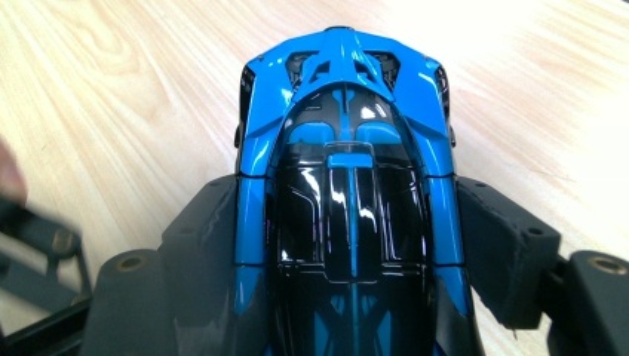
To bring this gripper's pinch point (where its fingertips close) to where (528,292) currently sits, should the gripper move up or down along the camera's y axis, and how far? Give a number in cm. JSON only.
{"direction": "down", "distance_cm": 1.7}

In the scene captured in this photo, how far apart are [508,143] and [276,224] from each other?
186mm

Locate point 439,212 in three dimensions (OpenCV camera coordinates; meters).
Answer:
(0.031, 0.009, 0.080)

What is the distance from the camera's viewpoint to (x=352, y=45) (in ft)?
0.321

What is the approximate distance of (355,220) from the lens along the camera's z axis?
7.8 cm

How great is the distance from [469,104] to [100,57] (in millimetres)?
287

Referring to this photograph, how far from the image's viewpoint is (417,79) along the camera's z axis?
0.298 ft

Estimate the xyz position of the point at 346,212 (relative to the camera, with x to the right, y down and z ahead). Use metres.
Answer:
(0.008, 0.009, 0.078)

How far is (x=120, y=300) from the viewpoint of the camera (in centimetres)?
5.0

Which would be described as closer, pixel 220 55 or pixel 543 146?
pixel 543 146

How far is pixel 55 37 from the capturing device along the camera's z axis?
0.895 ft

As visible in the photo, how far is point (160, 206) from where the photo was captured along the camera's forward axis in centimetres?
19.4

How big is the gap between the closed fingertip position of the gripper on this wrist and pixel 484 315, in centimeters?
10.8

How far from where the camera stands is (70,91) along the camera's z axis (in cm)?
24.3

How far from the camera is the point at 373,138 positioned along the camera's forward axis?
8.4 cm

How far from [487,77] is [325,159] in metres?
0.205

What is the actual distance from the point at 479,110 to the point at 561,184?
0.067 m

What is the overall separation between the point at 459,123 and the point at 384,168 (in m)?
0.158

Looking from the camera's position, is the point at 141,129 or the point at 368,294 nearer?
the point at 368,294

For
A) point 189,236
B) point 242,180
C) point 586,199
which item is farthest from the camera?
point 586,199

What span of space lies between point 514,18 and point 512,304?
10.98 inches

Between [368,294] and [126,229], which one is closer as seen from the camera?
[368,294]

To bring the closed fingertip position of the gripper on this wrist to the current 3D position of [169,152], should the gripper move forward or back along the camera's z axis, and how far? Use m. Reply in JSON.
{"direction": "forward", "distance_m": 0.101}

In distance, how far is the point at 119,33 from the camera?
0.272m

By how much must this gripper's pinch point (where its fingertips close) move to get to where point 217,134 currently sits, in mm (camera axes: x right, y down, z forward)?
(-74, -36, 106)

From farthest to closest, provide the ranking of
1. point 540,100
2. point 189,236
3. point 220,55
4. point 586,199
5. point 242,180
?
point 220,55 → point 540,100 → point 586,199 → point 242,180 → point 189,236

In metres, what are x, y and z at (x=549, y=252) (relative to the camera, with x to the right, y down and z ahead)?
(0.046, 0.015, 0.062)
